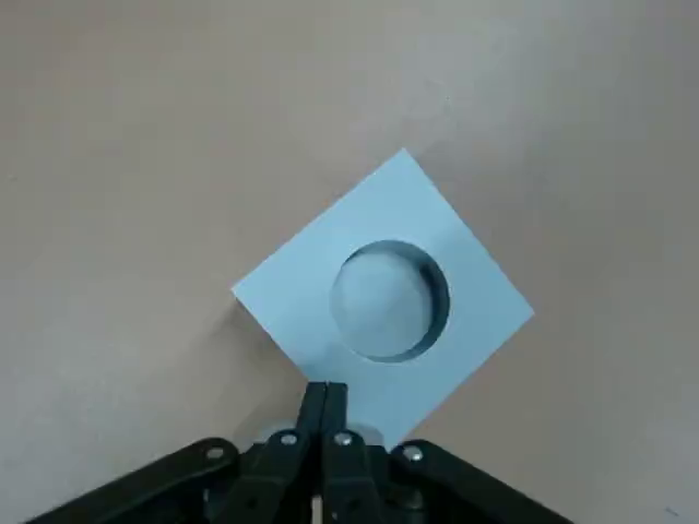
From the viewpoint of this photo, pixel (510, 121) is 27 centimeters away.
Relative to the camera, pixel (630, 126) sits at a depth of 28 centimeters.
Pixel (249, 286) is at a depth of 16 centimeters.
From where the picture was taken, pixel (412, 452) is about 10 centimeters away.
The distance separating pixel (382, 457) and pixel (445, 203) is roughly 10 centimeters.
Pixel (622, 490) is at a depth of 27 centimeters.
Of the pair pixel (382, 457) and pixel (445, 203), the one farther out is pixel (445, 203).
